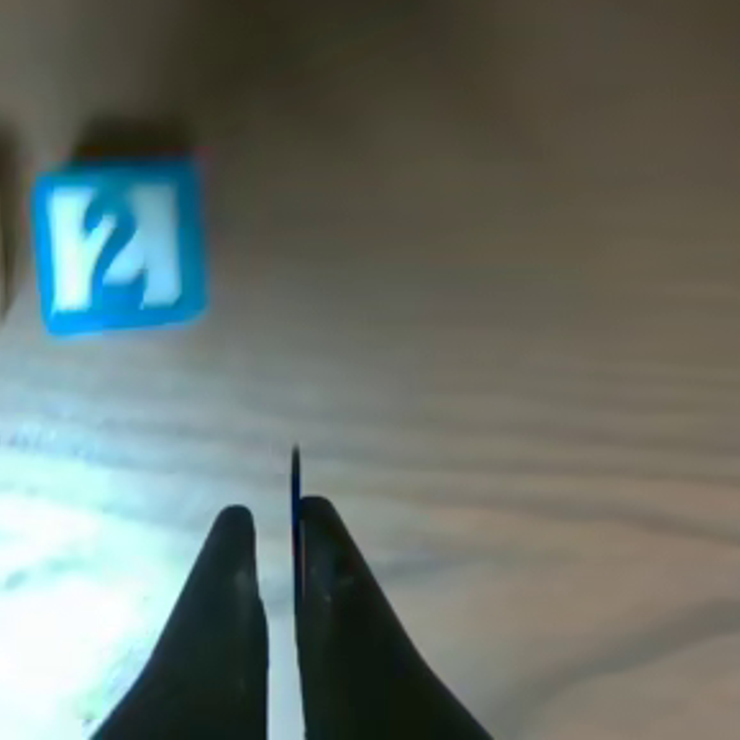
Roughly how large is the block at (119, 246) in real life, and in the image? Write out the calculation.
Real span ≈ 3.1 cm
Endpoints: (36, 254), (204, 239)
Span in pixels = sqrt((204 - 36)^2 + (254 - 239)^2) = 169 px
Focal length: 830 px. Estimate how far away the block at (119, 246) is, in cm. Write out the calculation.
Depth = focal length * real span / span in pixels = 830 * 3.1 / 169 = 15.2 cm
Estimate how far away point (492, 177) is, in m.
0.192
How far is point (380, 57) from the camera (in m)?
0.187
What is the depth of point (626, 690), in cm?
20.6
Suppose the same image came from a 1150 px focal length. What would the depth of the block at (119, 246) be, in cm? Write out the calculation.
Depth = focal length * real span / span in pixels = 1150 * 3.1 / 169 = 21.1 cm
